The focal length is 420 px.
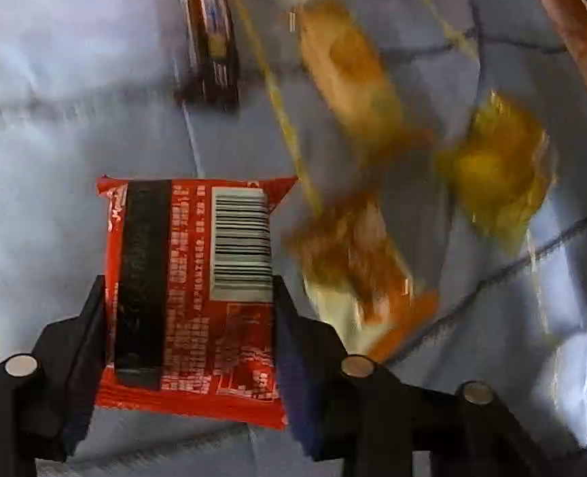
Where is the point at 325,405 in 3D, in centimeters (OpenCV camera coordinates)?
(0.8, 3.2, 7.7)

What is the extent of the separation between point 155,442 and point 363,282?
119mm

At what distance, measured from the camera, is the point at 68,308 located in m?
0.168

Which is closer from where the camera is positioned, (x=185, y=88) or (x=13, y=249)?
(x=13, y=249)

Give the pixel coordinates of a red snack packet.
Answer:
(194,287)

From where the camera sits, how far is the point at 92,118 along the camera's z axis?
0.627 feet

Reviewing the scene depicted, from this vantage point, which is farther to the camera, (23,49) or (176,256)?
(23,49)

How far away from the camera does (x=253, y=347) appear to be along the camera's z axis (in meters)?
0.103

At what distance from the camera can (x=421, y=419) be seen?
0.078 m

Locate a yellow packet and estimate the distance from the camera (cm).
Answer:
(499, 165), 21.2 cm

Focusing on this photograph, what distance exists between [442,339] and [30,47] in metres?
0.294

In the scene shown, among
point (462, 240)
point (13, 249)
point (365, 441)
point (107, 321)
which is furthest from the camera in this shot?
point (462, 240)

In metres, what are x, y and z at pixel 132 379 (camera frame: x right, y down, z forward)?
(-0.039, 0.037, 0.097)

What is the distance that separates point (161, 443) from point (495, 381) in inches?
8.05

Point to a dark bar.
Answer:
(211, 36)

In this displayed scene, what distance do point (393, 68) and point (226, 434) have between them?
0.244 metres

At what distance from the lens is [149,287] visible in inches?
3.90

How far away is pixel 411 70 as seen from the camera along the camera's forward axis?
272mm

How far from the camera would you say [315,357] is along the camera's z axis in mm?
87

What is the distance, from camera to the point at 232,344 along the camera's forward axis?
0.102 metres
